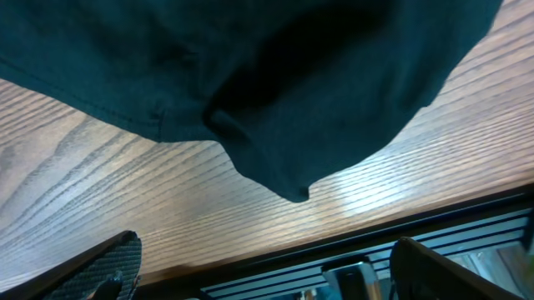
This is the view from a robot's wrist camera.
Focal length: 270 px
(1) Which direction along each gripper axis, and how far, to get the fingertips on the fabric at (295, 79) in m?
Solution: Right: 0.014 m, then up: 0.046 m, then forward: 0.062 m
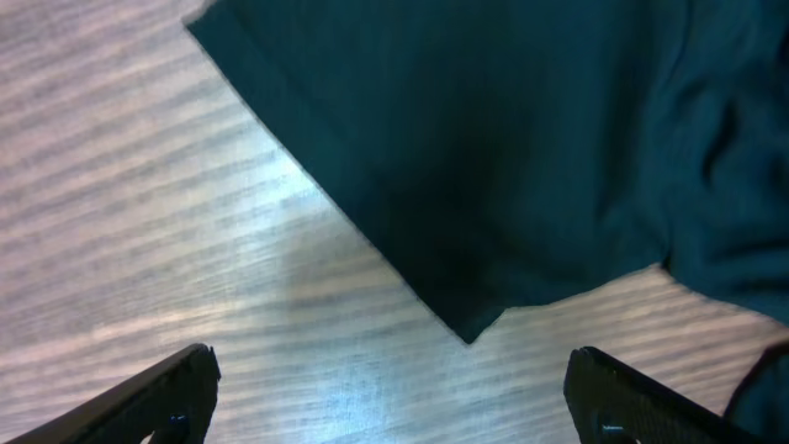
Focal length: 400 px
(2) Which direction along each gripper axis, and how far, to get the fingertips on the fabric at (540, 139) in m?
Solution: Right: 0.054 m, then up: 0.037 m, then forward: 0.073 m
